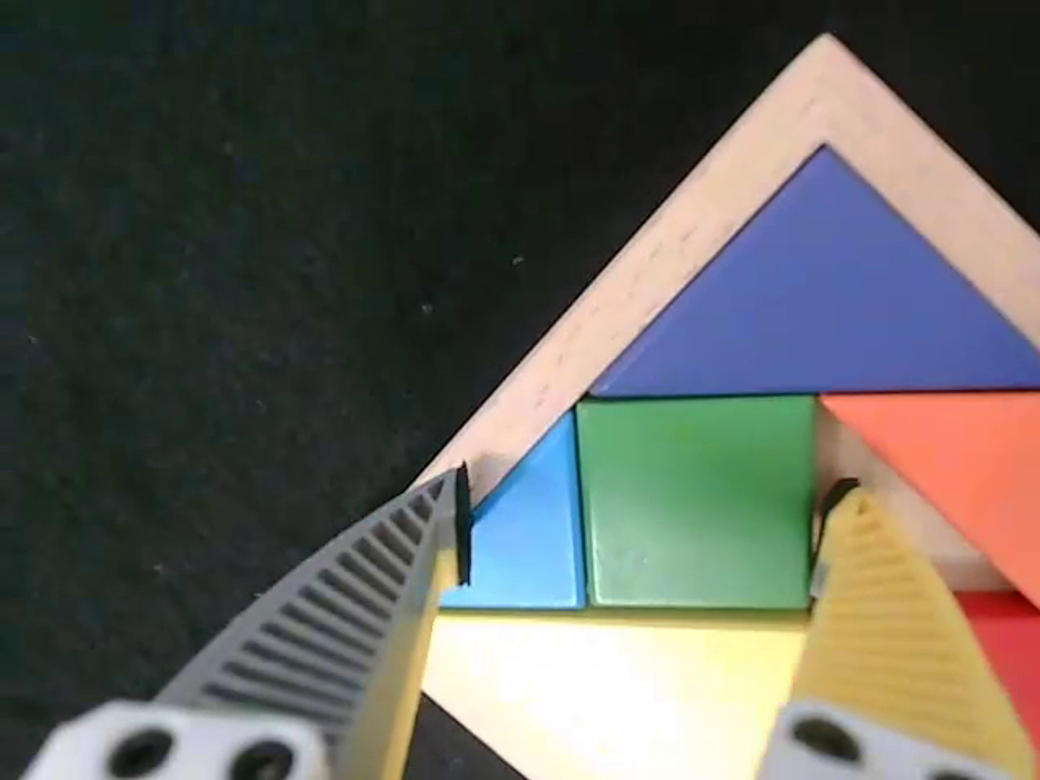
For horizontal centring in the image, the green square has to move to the left.
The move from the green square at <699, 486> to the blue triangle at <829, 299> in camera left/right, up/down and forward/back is 0.6 inches right, 1.1 inches up and 0.4 inches back.
